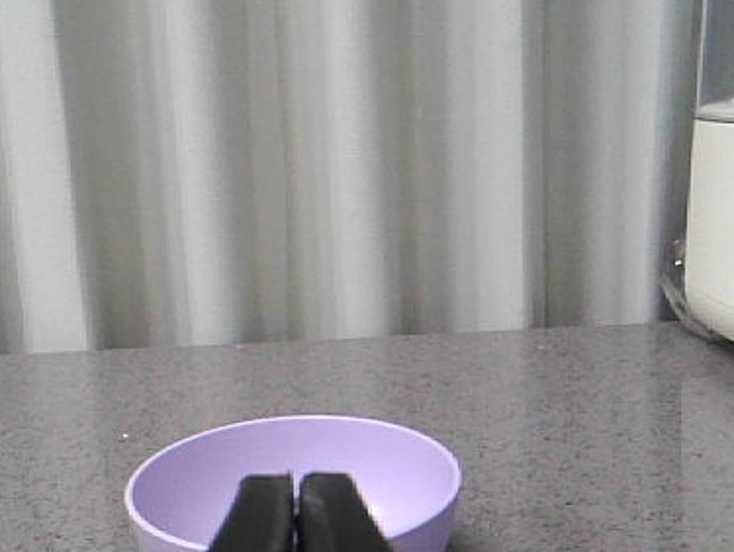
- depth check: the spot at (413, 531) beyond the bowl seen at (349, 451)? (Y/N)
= N
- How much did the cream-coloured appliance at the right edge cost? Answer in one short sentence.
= I can't tell its price from a photo.
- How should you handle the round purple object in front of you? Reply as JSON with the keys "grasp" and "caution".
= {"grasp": "pinch the rim with one finger inside and one outside", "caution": "grip gently and keep it level in case there is something inside"}
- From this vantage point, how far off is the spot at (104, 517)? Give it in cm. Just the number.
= 48.8
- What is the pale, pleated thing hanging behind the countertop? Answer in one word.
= Curtain
